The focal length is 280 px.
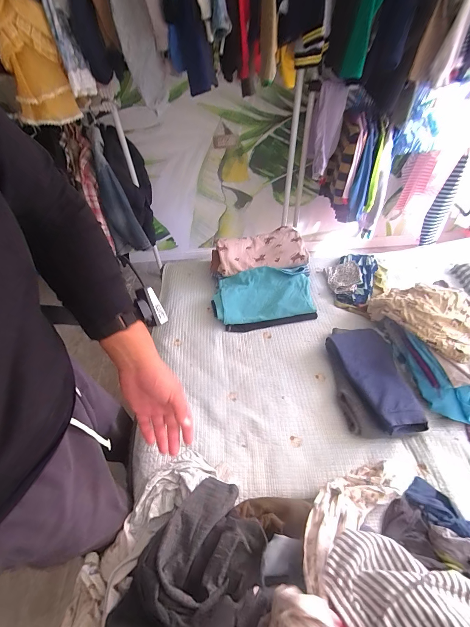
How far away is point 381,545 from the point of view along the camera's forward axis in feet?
1.72

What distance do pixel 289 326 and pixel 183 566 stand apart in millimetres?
796

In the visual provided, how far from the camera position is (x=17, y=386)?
0.29m

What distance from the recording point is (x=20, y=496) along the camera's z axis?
1.438ft

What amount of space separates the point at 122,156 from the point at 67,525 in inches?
65.84

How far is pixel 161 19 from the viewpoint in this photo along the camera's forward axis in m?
1.01

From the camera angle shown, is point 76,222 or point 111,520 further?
point 111,520

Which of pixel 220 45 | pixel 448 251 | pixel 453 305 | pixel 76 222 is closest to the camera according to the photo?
pixel 76 222

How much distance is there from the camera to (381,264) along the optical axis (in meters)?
1.36

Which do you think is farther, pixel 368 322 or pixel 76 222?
pixel 368 322

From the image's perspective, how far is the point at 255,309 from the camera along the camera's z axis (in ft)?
3.80

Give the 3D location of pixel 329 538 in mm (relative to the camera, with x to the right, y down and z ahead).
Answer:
(194, 459, 579)

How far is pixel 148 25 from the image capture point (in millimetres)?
1030

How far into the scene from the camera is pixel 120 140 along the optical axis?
156.1cm

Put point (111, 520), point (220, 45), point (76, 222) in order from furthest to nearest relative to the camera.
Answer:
point (220, 45)
point (111, 520)
point (76, 222)

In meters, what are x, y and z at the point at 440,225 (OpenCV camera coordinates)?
(1.406, -0.600, 1.941)

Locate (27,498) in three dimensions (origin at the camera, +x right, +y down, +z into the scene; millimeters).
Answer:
(-327, 291, 446)

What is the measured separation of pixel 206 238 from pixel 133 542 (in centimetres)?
206.1

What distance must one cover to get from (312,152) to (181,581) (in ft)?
6.35

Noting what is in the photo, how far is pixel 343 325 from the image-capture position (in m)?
1.12

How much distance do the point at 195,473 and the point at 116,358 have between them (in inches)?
17.70

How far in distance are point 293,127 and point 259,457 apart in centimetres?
182.7

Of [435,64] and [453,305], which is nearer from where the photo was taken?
[453,305]
